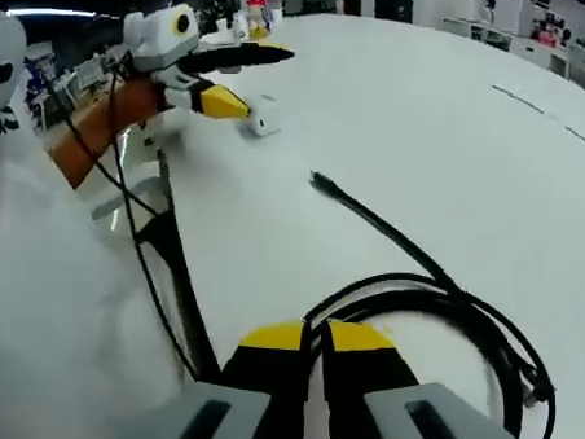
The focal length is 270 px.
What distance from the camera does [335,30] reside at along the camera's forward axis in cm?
86.9

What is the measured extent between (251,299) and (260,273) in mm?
20

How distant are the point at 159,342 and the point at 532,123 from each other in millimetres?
546

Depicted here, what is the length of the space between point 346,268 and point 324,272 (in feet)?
0.048

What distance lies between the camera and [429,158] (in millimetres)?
245

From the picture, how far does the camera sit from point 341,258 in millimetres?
181

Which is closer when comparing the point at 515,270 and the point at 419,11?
the point at 515,270

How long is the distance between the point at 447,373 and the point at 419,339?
0.089ft

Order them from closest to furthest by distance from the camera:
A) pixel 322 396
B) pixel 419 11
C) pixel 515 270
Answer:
1. pixel 322 396
2. pixel 515 270
3. pixel 419 11

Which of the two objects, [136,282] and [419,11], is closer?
[136,282]

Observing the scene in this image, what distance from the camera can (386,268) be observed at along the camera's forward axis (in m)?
0.170

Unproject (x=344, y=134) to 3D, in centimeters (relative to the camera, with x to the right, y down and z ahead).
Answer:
(5.8, -9.6, 29.2)

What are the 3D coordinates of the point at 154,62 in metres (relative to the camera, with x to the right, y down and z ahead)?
(-0.156, -0.167, 0.235)

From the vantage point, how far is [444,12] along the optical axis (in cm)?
203.0

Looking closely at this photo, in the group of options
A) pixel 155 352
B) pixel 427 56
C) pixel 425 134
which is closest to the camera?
pixel 155 352

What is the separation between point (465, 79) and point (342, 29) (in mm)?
702

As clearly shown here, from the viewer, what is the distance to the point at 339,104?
351 millimetres

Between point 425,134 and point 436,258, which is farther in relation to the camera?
point 425,134

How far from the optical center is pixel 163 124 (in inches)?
15.07

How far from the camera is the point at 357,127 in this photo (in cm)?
29.9

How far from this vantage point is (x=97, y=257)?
23.7 cm

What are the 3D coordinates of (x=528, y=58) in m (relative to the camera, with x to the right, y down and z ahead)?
(1.863, -1.263, 1.259)

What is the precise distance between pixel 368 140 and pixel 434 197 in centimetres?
10.4
